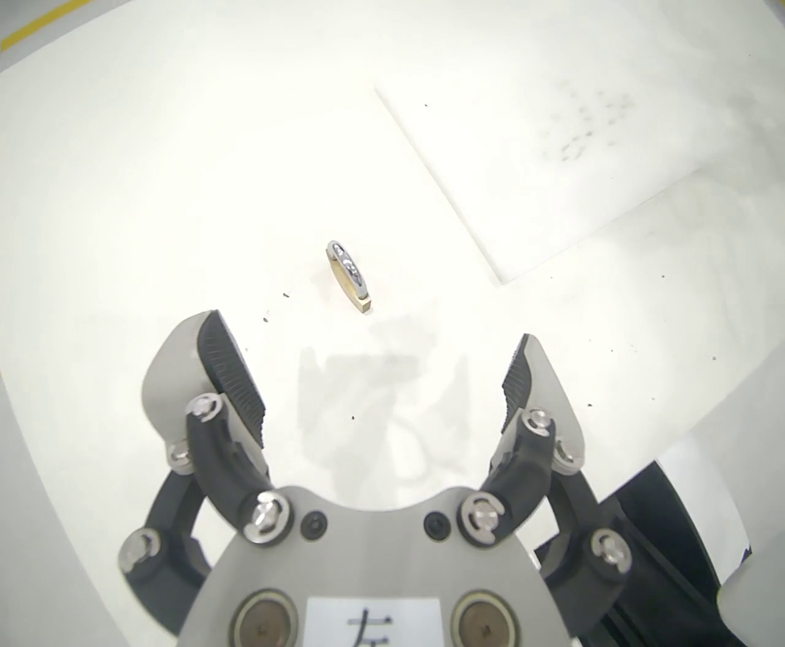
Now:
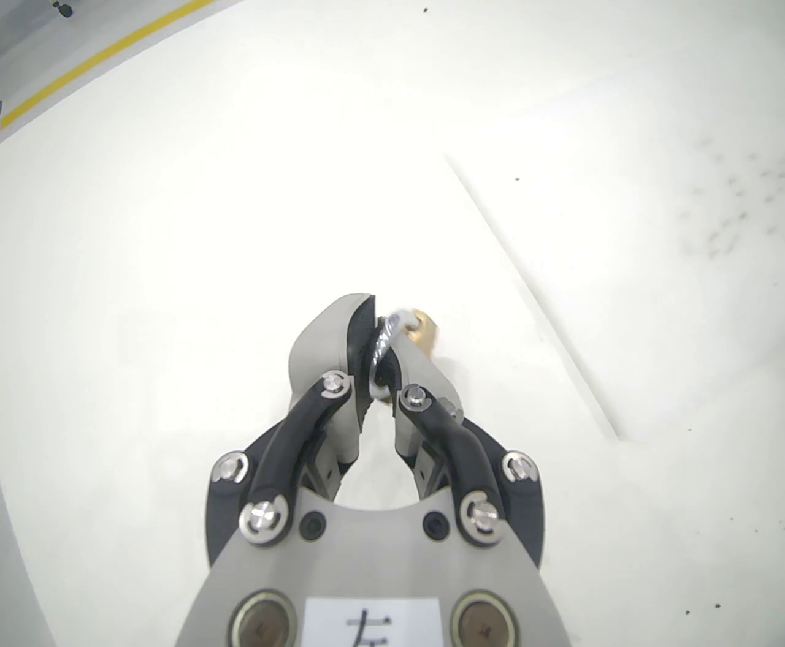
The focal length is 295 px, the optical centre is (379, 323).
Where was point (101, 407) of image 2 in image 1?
[97, 290]
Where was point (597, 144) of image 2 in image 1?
[484, 83]
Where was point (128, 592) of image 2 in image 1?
[126, 443]
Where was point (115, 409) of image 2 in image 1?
[110, 290]
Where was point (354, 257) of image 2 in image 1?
[308, 161]
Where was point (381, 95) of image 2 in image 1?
[323, 43]
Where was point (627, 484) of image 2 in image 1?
[510, 314]
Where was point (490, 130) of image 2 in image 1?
[407, 71]
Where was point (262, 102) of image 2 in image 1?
[226, 45]
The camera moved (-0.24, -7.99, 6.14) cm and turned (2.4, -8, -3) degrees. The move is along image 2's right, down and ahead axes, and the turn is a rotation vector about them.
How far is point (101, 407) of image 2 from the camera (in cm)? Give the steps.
In image 1: (97, 290)
Lens distortion: too large to triangulate
Depth ≈ 17.8 cm
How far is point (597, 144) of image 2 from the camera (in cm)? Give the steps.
In image 1: (484, 83)
Lens distortion: too large to triangulate
Depth ≈ 17.6 cm
